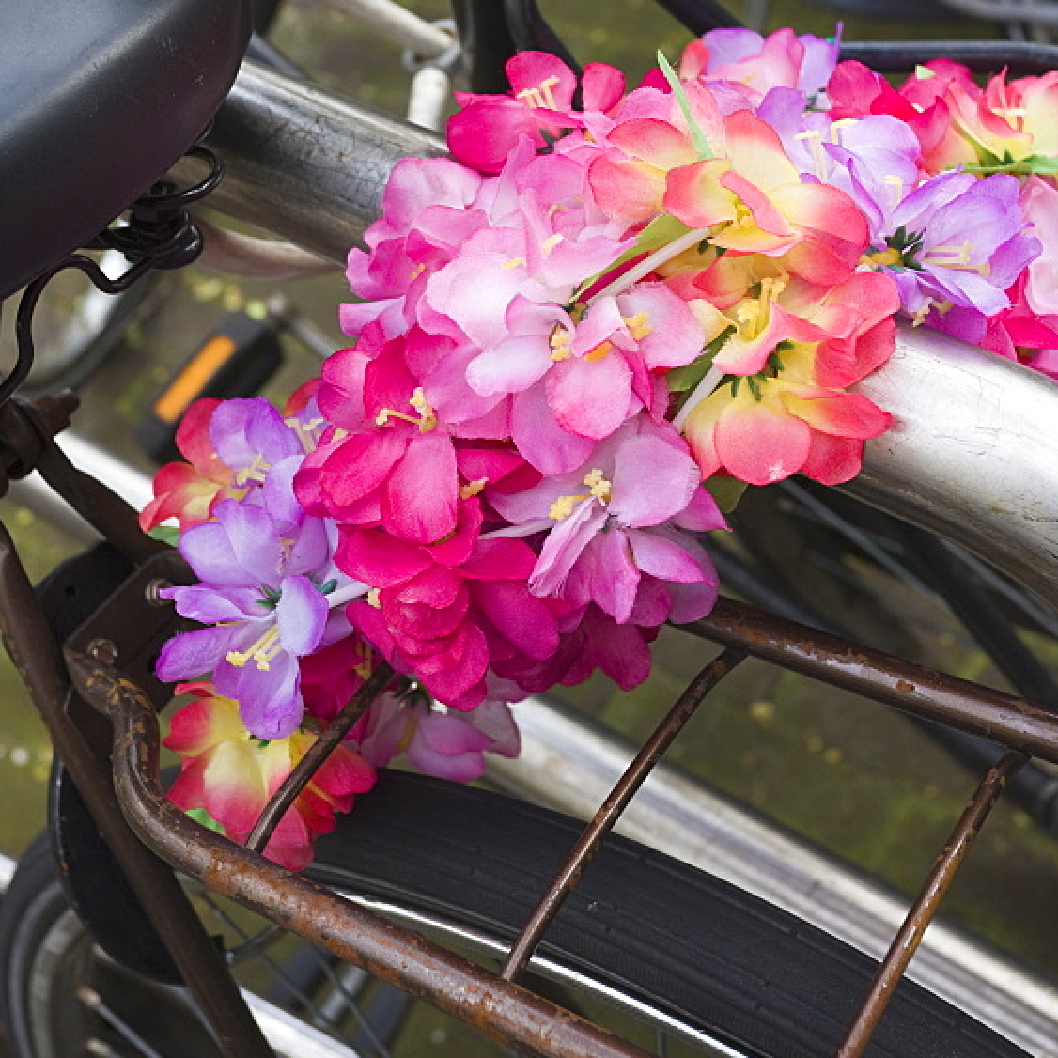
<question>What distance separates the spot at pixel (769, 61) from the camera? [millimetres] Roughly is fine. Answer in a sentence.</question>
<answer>Measured from the camera, the spot at pixel (769, 61) is 888 millimeters away.</answer>
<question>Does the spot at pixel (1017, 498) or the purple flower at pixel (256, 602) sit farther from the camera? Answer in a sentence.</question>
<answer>Comparing how far the spot at pixel (1017, 498) and the purple flower at pixel (256, 602) are from the camera, the farther is the purple flower at pixel (256, 602).</answer>
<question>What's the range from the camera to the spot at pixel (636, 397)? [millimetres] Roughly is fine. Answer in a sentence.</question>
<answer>The spot at pixel (636, 397) lies at roughly 763 millimeters from the camera.</answer>
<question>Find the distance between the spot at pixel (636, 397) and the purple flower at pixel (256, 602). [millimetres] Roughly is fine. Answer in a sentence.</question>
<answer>The distance separating the spot at pixel (636, 397) and the purple flower at pixel (256, 602) is roughly 165 millimeters.</answer>
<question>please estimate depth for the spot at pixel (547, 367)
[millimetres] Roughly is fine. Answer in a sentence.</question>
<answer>The spot at pixel (547, 367) sits 763 millimeters from the camera.</answer>
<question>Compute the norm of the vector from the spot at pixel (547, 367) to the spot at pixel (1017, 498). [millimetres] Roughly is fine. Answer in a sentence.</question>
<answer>The Euclidean distance from the spot at pixel (547, 367) to the spot at pixel (1017, 498) measures 142 millimeters.</answer>
